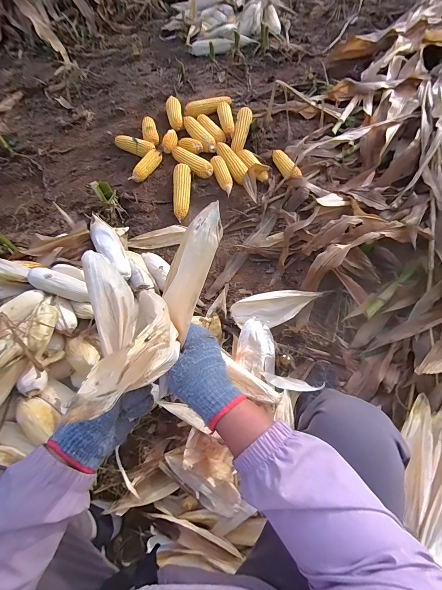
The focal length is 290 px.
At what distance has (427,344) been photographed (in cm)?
77.8

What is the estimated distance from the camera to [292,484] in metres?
0.273

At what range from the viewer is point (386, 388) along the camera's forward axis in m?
0.788

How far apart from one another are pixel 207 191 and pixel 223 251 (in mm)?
278

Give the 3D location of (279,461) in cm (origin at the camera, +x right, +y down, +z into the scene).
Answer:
(5.8, 16.4, 28.4)

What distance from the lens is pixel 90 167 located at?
1.346 metres

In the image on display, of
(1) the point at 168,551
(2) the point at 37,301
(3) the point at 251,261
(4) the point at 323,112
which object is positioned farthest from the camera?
(4) the point at 323,112

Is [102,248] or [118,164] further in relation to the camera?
[118,164]

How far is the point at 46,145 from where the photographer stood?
1.299 meters

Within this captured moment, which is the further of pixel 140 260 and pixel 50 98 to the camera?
pixel 50 98

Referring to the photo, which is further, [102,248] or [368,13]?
[368,13]

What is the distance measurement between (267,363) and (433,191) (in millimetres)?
763

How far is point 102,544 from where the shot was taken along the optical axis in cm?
65.2

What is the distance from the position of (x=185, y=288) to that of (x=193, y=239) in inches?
2.10

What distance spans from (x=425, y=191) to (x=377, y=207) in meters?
0.156

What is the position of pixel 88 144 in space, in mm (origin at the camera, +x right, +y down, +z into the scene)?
(-612, -695, 1331)

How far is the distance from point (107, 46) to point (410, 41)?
1895mm

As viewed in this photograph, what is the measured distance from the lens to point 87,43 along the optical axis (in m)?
2.029

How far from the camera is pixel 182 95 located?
1.450 meters

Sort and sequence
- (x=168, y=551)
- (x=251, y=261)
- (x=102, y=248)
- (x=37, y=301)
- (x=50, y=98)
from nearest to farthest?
(x=168, y=551) < (x=37, y=301) < (x=102, y=248) < (x=251, y=261) < (x=50, y=98)

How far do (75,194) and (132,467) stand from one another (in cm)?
100.1

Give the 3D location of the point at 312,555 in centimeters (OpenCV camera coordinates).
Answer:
(8.3, 23.7, 26.2)

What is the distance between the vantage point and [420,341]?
0.787 m
